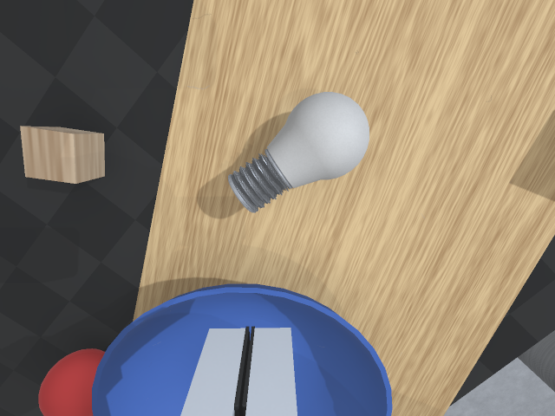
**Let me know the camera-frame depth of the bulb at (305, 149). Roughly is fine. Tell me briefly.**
That's 126 mm.

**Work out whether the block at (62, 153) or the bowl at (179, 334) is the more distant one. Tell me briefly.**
The bowl, it's more distant.

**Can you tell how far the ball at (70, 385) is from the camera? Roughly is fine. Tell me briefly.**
Close to 166 mm.

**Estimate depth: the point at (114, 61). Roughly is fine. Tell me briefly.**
The depth is 151 mm.

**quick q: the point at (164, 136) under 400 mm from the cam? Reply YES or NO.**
YES

